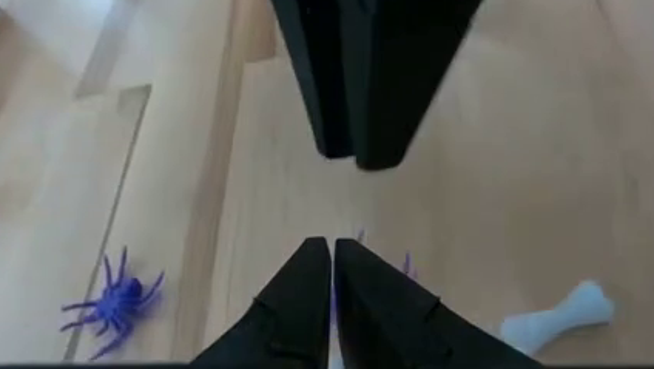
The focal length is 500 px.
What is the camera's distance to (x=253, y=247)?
155 millimetres

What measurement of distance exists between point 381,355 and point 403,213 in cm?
8.0

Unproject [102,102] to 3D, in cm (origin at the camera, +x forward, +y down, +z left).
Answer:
(21.6, -3.7, 10.1)

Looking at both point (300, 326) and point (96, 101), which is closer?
point (300, 326)

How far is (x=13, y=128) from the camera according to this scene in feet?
0.728

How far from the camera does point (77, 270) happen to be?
16.6cm

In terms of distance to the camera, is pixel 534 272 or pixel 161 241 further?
pixel 161 241

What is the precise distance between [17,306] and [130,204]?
2.00 inches

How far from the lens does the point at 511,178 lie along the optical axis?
5.79 inches

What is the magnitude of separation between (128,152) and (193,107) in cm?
3.1

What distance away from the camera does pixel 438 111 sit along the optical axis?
16.7 centimetres

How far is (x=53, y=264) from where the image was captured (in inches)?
6.69

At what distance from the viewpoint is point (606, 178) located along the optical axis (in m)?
0.140

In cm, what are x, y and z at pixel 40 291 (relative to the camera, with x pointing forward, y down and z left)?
(16.5, 3.7, 9.9)

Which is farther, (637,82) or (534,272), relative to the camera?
(637,82)

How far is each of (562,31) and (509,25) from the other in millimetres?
17

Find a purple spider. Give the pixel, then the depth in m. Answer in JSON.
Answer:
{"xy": [113, 303], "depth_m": 0.152}

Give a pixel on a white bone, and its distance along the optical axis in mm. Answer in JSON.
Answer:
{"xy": [560, 318], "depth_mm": 121}

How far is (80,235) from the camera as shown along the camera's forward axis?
175 millimetres
